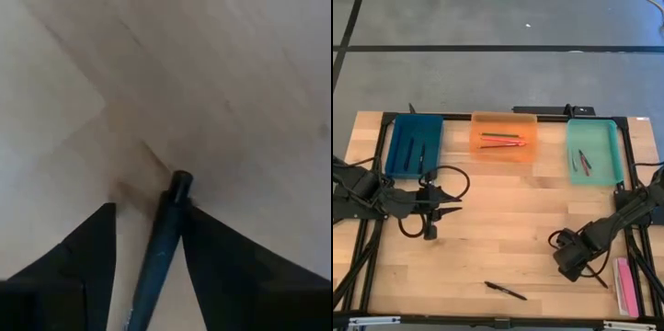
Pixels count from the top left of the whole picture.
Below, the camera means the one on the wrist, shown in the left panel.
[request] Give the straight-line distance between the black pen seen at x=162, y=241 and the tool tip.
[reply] It's 1.3 centimetres.
